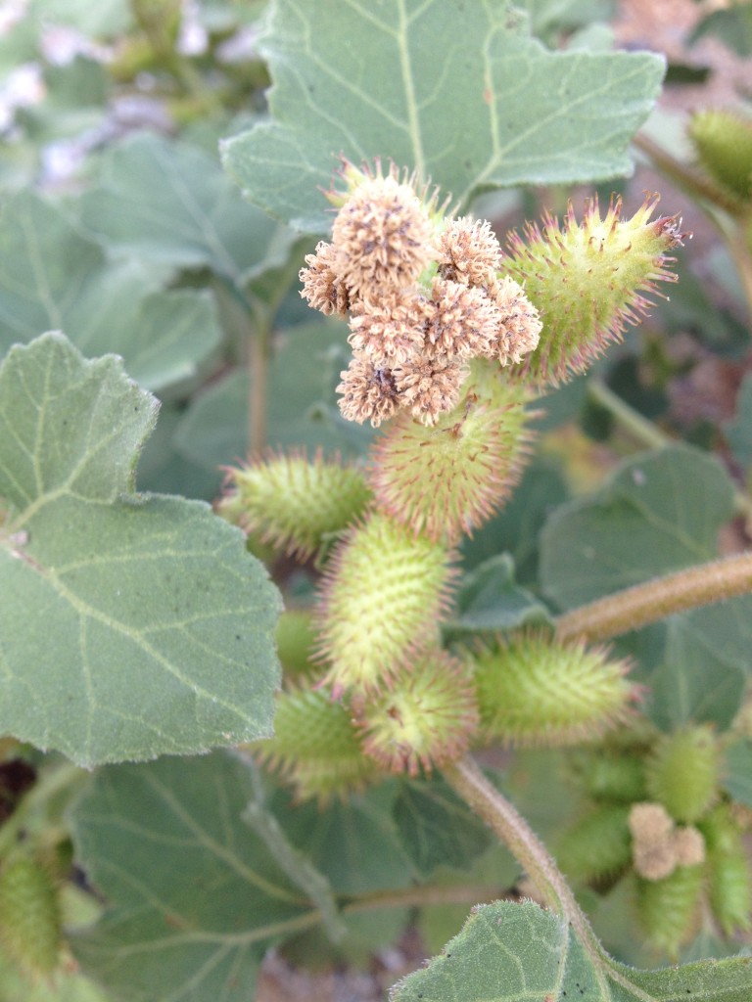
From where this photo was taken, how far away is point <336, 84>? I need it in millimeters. 196
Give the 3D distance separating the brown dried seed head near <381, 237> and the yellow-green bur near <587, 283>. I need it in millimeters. 26
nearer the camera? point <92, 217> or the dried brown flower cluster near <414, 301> dried brown flower cluster near <414, 301>
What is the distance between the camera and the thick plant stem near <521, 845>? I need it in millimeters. 177
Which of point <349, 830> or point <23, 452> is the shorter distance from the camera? point <23, 452>
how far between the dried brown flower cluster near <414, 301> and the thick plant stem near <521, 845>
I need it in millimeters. 69
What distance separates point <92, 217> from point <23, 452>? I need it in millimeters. 98
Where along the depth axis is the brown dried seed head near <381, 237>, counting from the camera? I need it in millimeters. 144
